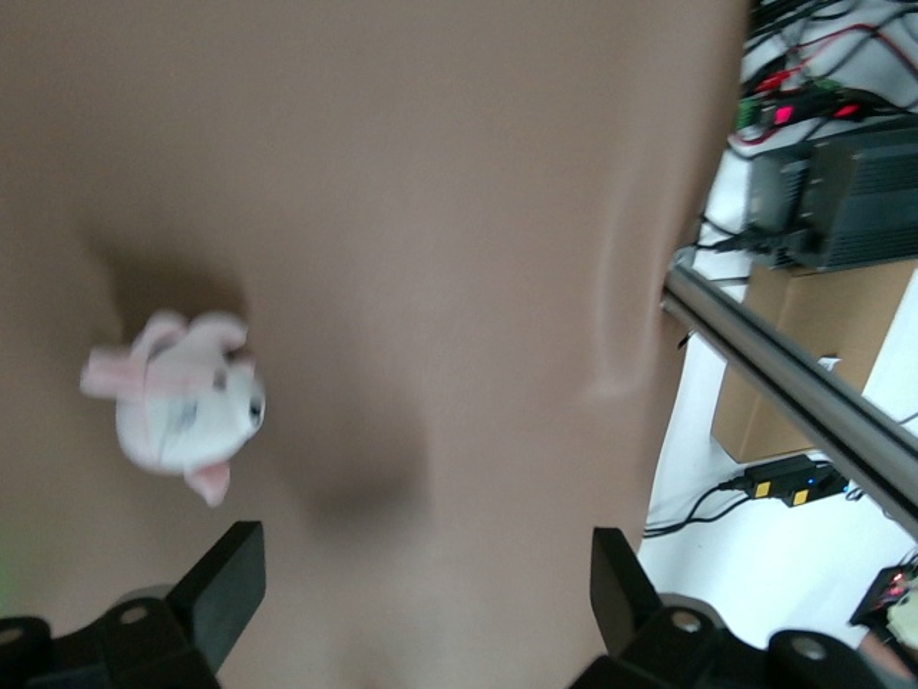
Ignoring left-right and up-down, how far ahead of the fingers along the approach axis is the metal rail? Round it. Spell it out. thirty-three centimetres
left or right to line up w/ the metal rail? right
